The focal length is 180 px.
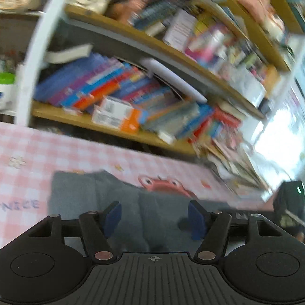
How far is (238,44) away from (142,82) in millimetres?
408

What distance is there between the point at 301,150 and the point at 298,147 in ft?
0.820

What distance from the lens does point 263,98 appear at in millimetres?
632

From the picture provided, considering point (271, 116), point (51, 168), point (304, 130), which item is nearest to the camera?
point (51, 168)

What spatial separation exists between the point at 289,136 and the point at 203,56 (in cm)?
179.1

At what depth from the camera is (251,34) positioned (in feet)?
1.611

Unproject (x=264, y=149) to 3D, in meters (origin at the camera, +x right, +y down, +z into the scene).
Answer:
(1.139, -0.041, 1.522)

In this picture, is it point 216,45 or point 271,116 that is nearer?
point 216,45

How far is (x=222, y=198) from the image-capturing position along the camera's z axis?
1.742ft

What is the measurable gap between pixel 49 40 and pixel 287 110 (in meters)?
1.903

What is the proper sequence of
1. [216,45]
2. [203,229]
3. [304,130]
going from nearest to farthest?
[203,229], [216,45], [304,130]

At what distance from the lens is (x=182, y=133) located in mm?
691

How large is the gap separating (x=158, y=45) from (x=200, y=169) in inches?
18.13

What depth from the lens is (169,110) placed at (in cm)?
59.8

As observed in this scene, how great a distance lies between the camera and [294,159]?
6.246 ft

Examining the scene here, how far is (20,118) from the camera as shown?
1.173ft

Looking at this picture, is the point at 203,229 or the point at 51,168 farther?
the point at 51,168

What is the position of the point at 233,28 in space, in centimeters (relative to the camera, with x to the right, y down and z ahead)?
(29.0, -45.5, 46.7)

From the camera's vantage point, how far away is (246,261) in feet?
0.160

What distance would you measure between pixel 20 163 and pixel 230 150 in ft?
2.573

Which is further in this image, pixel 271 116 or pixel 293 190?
pixel 271 116

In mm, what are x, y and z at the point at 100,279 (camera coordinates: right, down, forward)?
(-17, 41, 44)

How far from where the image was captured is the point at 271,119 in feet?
2.319
